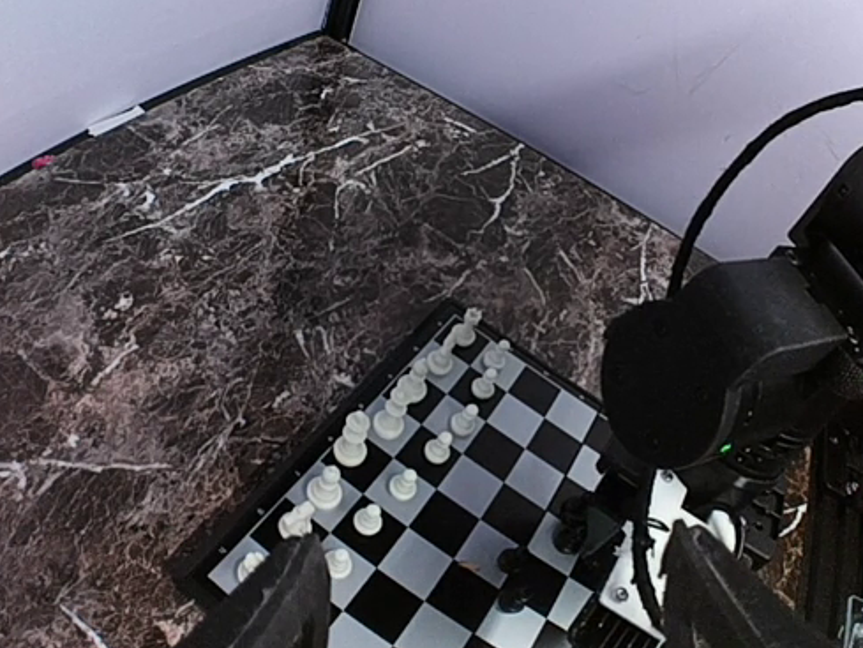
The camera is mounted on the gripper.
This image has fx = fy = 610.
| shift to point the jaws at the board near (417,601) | Left by 1.5 inches, down by 8.0 inches |
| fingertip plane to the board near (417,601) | 4.7 inches |
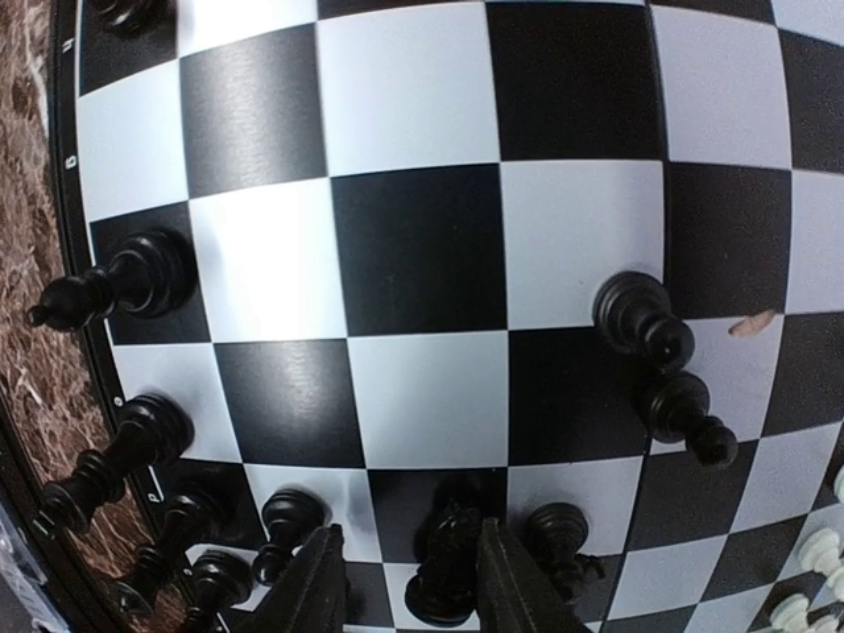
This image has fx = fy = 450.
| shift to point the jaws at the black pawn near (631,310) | Right by 1.5 inches, up by 2.3 inches |
